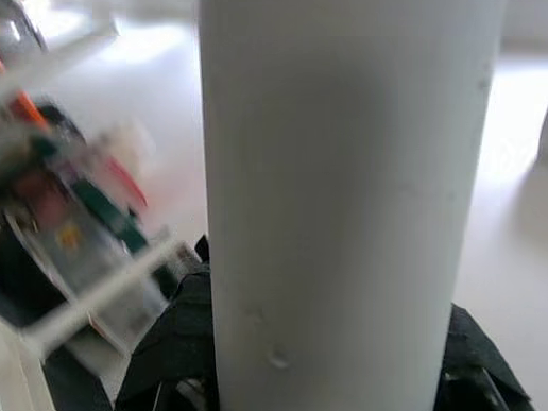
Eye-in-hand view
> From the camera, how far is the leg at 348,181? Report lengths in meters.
0.055
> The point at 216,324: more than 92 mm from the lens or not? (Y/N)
N
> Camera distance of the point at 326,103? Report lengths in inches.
2.1
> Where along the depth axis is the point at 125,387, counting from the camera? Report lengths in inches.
2.3
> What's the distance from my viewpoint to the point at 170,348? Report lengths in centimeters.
6.1
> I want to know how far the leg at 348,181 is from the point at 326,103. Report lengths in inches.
0.4
